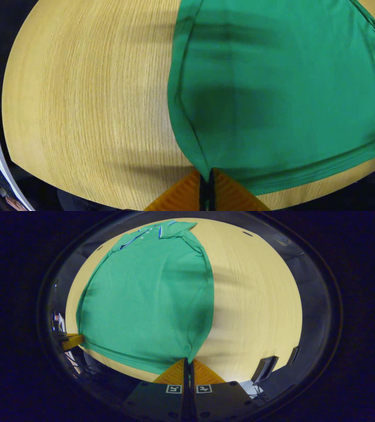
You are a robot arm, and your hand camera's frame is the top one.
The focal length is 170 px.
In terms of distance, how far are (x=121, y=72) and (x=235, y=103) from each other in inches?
4.69

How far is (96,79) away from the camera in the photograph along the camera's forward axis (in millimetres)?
159

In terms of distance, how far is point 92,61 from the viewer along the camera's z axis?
0.531 feet

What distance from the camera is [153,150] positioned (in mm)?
150

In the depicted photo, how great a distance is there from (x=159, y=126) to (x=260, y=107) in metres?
0.096

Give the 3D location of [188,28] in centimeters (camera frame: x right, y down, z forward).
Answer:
(-0.2, -8.7, 14.7)

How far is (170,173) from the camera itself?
0.486ft

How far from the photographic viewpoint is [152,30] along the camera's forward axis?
0.515 feet

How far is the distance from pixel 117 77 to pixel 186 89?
0.245 feet

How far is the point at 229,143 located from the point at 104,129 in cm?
12.7

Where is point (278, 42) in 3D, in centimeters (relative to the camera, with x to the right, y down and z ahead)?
(9.3, -7.7, 14.1)

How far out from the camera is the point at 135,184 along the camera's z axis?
0.491ft

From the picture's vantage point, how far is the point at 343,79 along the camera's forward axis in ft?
0.447

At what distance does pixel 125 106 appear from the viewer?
0.154 metres

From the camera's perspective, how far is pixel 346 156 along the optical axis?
0.433 feet

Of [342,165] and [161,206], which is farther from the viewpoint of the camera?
[342,165]

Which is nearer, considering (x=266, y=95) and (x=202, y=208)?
(x=202, y=208)

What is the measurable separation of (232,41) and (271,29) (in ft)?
0.162

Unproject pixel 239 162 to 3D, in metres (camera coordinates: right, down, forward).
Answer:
(0.048, 0.063, 0.144)

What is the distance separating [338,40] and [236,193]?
0.247 metres

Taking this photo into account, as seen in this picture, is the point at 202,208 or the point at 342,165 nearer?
the point at 202,208
